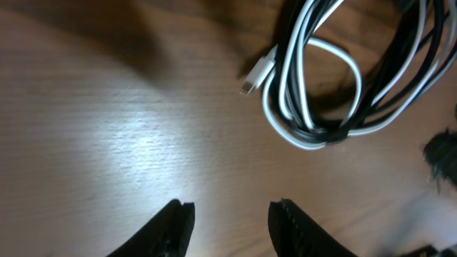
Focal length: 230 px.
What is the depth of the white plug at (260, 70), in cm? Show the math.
Real size ≈ 3.2 cm
Edge pixels: (244, 93), (277, 48)
Apparent size = sqrt((277 - 244)^2 + (93 - 48)^2) = 56 px
Depth = focal length * real size / apparent size = 230 * 3.2 / 56 = 13.1 cm
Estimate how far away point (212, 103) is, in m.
0.140
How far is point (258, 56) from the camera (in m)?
0.135
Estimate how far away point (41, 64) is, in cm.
10.0
